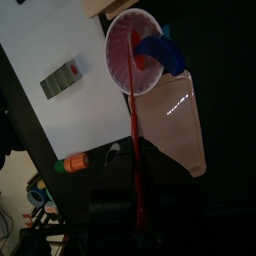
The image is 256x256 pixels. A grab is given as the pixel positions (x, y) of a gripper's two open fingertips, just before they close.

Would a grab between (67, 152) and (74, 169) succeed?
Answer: Yes

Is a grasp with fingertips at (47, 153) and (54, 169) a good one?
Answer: No

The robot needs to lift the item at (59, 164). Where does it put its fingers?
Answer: [[69, 147], [78, 172]]

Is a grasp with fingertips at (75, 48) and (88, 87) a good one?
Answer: No

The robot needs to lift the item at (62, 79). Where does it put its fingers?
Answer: [[56, 64], [69, 92]]

